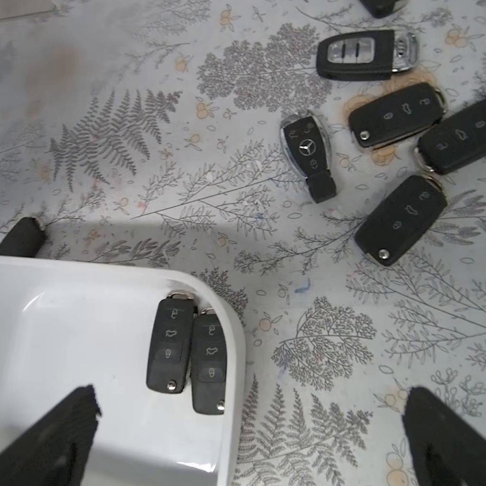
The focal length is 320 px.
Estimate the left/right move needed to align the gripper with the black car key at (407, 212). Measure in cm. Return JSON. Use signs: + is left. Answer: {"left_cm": -10.9}
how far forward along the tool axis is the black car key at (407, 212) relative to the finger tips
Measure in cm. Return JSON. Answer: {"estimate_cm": 14.0}
